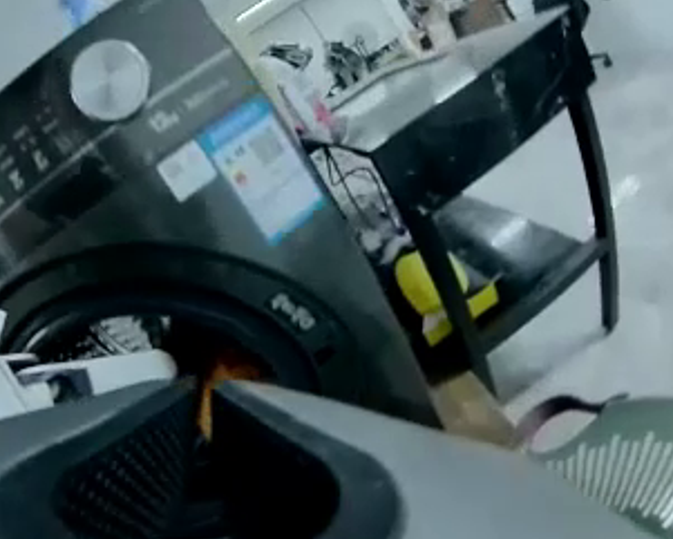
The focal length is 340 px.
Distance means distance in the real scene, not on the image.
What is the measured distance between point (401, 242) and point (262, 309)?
2.628ft

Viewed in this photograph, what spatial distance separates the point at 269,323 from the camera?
32.7cm

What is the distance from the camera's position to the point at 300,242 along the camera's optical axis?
11.74 inches

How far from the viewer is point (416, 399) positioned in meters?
0.449

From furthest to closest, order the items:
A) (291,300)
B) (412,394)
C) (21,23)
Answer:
(21,23), (412,394), (291,300)

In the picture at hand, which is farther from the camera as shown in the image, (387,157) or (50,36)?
(50,36)

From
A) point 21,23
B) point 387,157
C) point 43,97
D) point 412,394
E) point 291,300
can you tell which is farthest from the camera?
point 21,23

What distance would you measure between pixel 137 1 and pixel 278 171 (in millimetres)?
190

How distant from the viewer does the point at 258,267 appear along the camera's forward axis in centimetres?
28.8

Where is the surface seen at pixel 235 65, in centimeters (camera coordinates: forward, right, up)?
(23.5, -7.3, 16.5)

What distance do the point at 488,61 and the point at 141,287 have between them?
2.009 ft

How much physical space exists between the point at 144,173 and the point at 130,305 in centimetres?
12.6

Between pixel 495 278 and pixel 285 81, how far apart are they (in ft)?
2.494

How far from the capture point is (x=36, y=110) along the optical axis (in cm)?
17.3

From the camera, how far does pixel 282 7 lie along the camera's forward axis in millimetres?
4299

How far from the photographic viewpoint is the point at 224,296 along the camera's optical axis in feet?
0.980

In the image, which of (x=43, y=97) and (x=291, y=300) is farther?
(x=291, y=300)

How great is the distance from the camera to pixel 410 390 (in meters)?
0.436

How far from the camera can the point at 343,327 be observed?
35.6 cm

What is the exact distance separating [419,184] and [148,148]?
0.421 meters

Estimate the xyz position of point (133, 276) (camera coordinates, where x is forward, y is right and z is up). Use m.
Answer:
(0.257, -0.173, -0.011)

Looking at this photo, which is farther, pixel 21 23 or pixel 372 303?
pixel 21 23

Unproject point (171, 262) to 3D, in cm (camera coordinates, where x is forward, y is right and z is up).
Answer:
(26.3, -13.8, 0.3)
